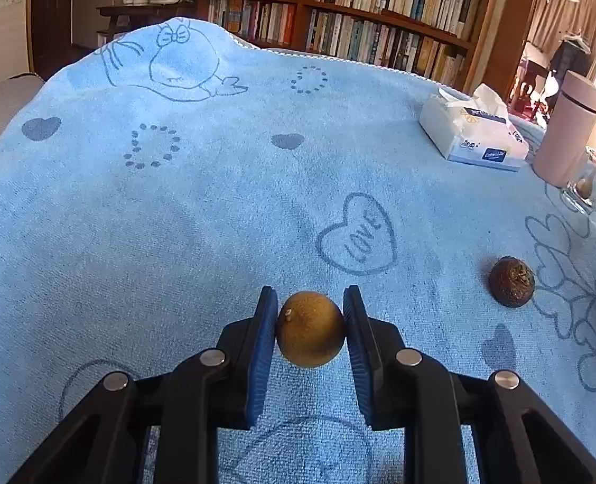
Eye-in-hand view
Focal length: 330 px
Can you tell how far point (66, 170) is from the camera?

7.4 in

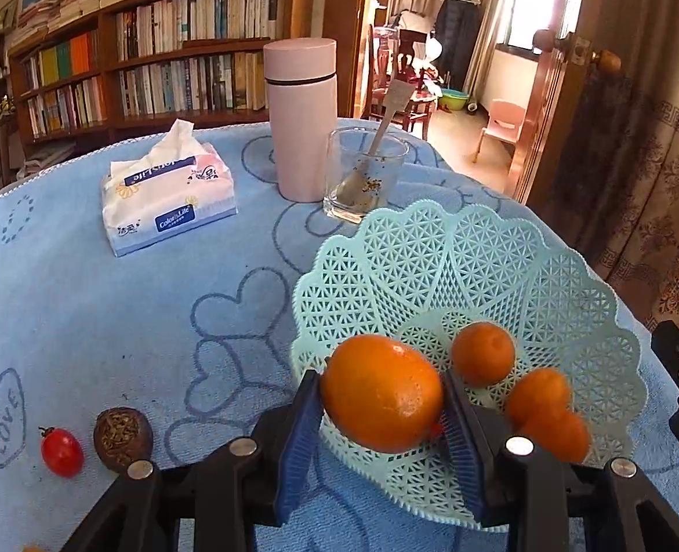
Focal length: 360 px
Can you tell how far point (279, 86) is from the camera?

10.7 in

